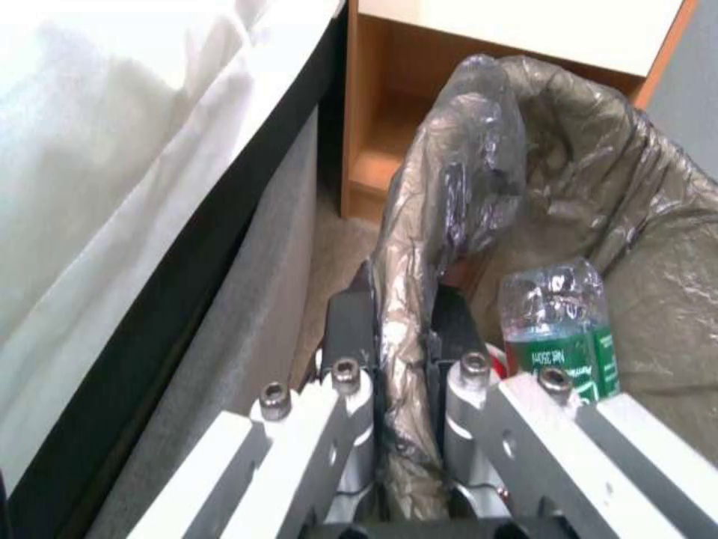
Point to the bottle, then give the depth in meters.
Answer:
(562, 337), 0.183 meters

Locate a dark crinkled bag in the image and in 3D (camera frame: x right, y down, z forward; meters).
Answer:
(597, 171), at (0.121, -0.037, 0.181)

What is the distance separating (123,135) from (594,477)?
145 millimetres

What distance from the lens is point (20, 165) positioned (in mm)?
92

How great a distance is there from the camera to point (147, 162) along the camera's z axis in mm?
138

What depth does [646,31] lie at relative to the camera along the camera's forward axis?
1.298ft

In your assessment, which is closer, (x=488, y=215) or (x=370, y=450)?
(x=370, y=450)

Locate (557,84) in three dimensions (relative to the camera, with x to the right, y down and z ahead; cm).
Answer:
(8.6, -5.9, 15.4)

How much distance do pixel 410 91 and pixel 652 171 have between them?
0.704 meters

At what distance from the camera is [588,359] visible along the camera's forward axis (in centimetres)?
18.2

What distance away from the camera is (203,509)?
71mm

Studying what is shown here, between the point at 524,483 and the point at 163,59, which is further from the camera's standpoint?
the point at 163,59

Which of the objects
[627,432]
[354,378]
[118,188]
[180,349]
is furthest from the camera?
[180,349]

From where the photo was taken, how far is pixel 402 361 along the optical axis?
103mm

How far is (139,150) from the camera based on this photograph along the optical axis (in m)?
0.130

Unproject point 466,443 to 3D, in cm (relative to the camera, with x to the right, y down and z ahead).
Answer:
(2.9, 3.5, 9.7)

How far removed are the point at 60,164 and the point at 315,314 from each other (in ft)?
1.481

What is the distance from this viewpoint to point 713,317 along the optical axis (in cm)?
17.4

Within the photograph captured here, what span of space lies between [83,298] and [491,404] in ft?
0.487
